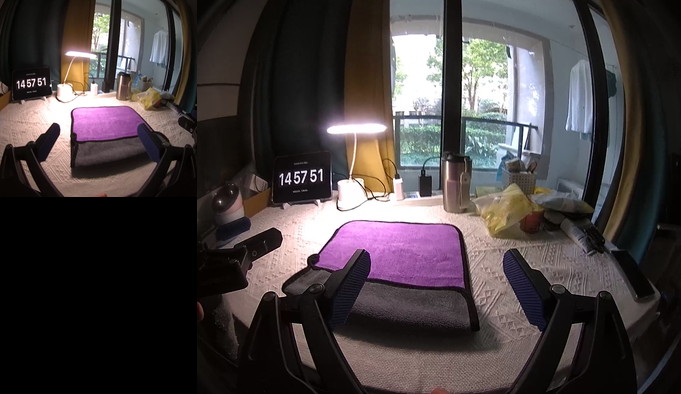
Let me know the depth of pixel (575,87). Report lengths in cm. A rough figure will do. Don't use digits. One hundred twenty-three centimetres
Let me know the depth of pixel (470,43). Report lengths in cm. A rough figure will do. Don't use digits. One hundred eighty-one centimetres
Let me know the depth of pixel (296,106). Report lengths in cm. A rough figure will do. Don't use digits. Fifty centimetres
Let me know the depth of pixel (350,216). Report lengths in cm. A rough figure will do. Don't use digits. Fifty centimetres
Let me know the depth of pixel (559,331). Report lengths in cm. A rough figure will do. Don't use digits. Four centimetres
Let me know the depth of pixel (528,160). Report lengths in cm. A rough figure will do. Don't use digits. Two hundred eight centimetres
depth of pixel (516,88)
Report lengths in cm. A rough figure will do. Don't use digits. Two hundred twenty-six centimetres
